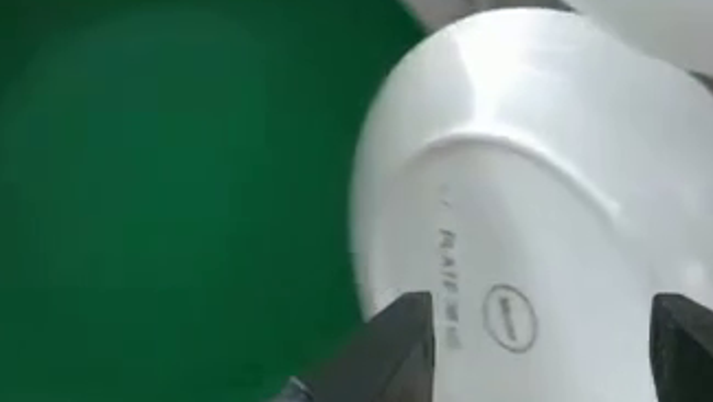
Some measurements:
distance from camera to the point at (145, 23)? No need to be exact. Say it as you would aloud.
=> Thirty centimetres.
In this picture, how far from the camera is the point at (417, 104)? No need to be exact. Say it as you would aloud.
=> Twenty-six centimetres.
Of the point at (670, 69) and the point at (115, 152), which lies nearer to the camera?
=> The point at (670, 69).
